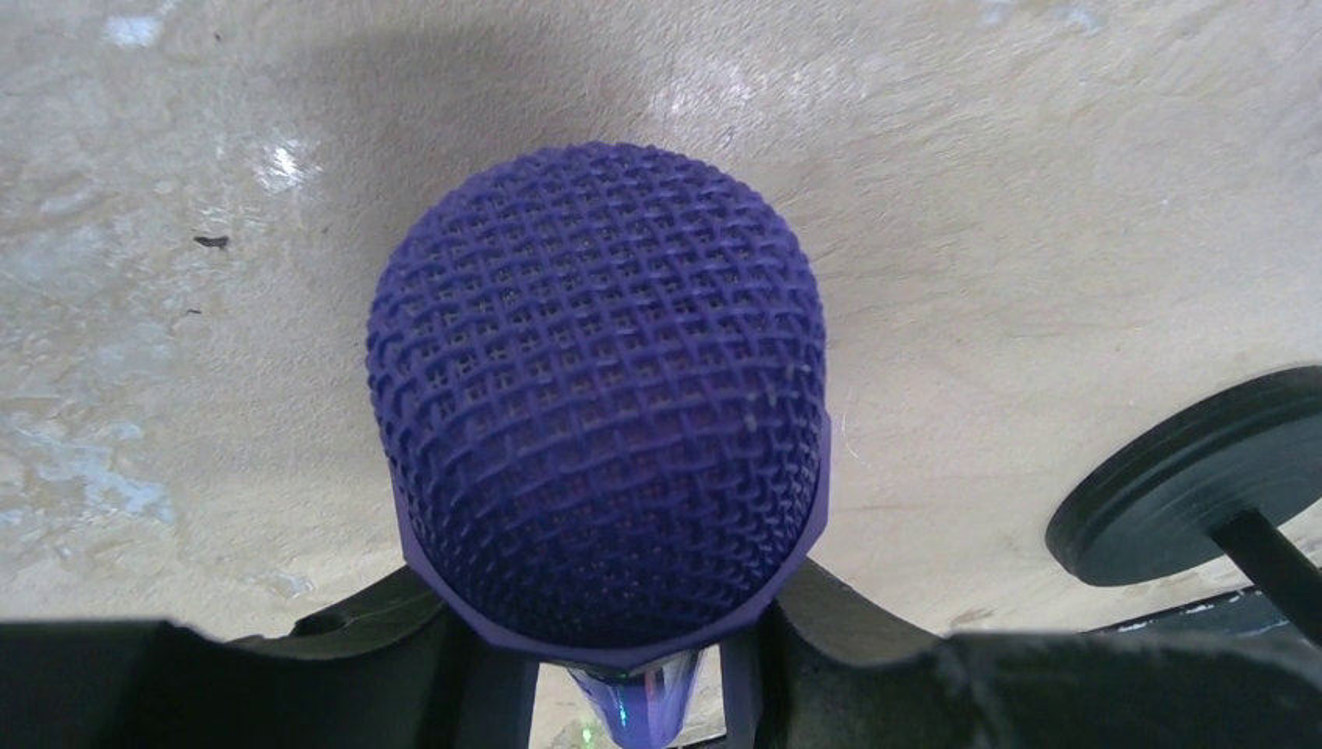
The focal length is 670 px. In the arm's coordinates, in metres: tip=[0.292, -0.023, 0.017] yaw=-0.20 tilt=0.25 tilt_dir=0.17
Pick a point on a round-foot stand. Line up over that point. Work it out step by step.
Round-foot stand: at (1191, 495)
Spot straight below the gripper: (626, 456)
Offset right in the image: about 0.188 m
Offset up in the image: about -0.057 m
Image right, in the arm's axes = (cos(yaw), sin(yaw)) = (cos(-0.20), sin(-0.20)) = (0.980, -0.199)
Image up, in the arm's axes = (-sin(yaw), cos(yaw)) = (0.199, 0.980)
Move = offset right * image right + offset up * image up = 0.188 * (0.980, -0.199) + (-0.057) * (0.199, 0.980) = (0.173, -0.093) m
New position = tip + move = (0.292, -0.023) + (0.173, -0.093) = (0.465, -0.116) m
Distance to move = sqrt(0.173^2 + (-0.093)^2) = 0.196 m
Lined up already (within 0.02 m)? 0.196 >= 0.02, so no
